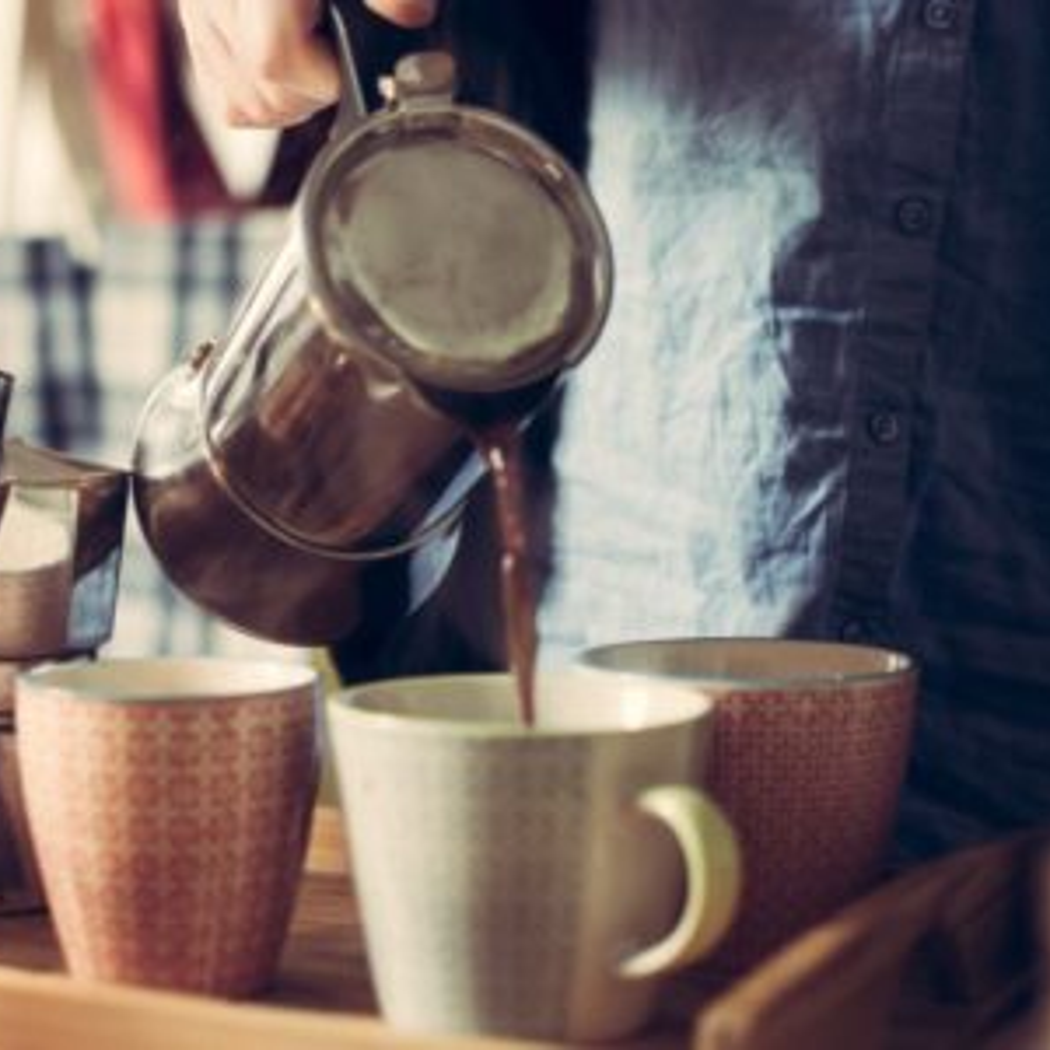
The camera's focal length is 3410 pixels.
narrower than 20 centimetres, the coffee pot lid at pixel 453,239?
Yes.
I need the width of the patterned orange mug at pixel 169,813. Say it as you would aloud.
Eight centimetres.
